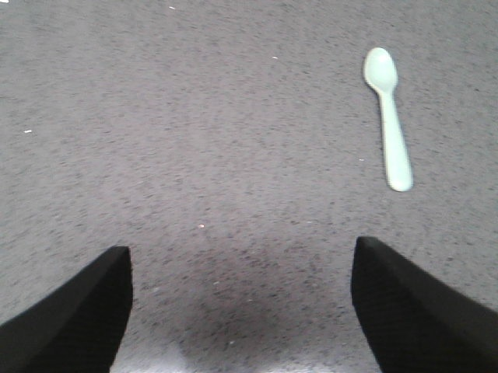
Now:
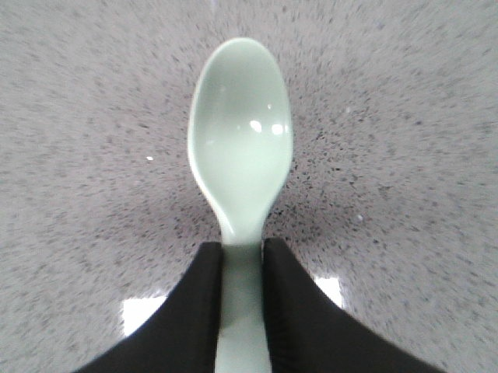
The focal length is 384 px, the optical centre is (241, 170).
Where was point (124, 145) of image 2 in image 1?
[288, 81]
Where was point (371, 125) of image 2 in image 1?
[447, 87]
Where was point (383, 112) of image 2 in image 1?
[454, 80]
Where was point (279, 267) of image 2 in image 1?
on the gripper
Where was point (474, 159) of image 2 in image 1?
out of view
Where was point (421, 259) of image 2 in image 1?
[485, 165]
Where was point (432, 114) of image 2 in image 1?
[484, 85]
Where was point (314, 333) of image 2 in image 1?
on the gripper
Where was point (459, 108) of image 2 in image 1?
out of view
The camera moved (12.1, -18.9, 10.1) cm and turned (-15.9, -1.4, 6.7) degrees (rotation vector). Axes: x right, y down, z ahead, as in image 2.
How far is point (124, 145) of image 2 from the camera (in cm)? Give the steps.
Same point in image 1: (288, 81)
Lens distortion: small
With the camera's turn undone = (288, 81) rotated by (15.9, 1.4, -6.7) degrees = (285, -49)
Shift in y = -49 - 145 = -194 px
Pixels from centre = -49 - 170 = -219 px
Depth = (focal length * move down - pixels from centre * move ahead) / shift = (384 * (-18.9) - (-219) * 10.1) / (-194) = (-7257.6 - (-2211.9)) / (-194) = -5045.7 / (-194) = 26.0 cm
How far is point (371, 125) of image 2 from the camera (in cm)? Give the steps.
Same point in image 1: (447, 87)
Lens distortion: small
With the camera's turn undone = (447, 87) rotated by (15.9, 1.4, -6.7) degrees = (465, -66)
Shift in y = -66 - 125 = -191 px
Pixels from centre = -66 - 170 = -236 px
Depth = (focal length * move down - pixels from centre * move ahead) / shift = (384 * (-18.9) - (-236) * 10.1) / (-191) = (-7257.6 - (-2383.6)) / (-191) = -4874 / (-191) = 25.5 cm
